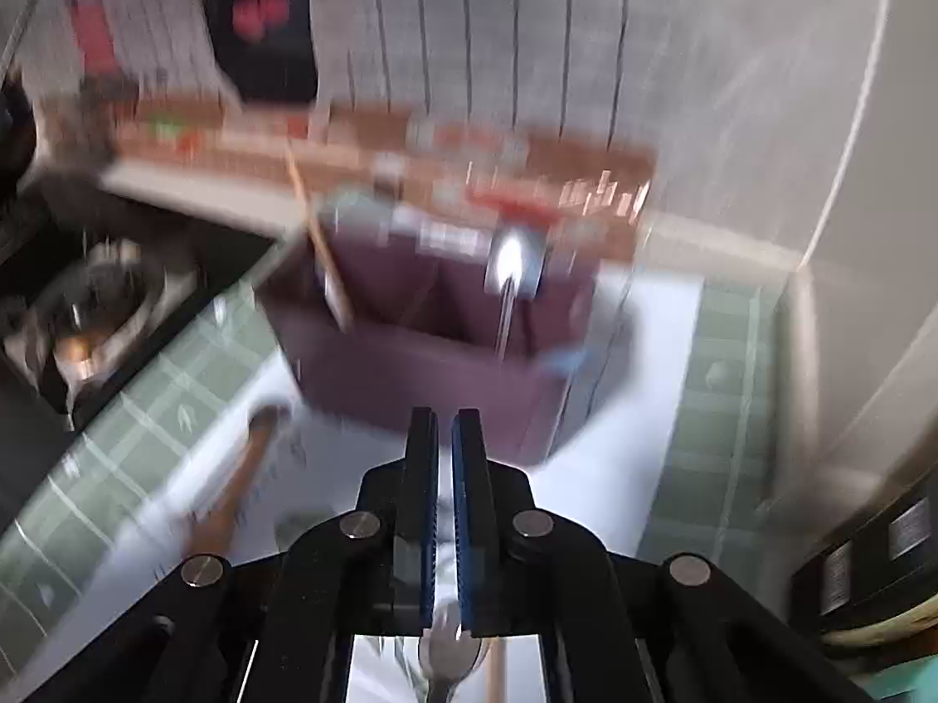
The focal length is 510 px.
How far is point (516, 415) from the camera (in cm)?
26.6
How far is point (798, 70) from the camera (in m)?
0.264
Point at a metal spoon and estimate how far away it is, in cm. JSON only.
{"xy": [448, 654], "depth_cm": 22.7}
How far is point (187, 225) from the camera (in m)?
0.536
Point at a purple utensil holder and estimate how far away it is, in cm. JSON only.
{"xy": [420, 343], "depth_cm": 25.3}
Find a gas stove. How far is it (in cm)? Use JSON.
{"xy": [29, 332], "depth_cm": 41.6}
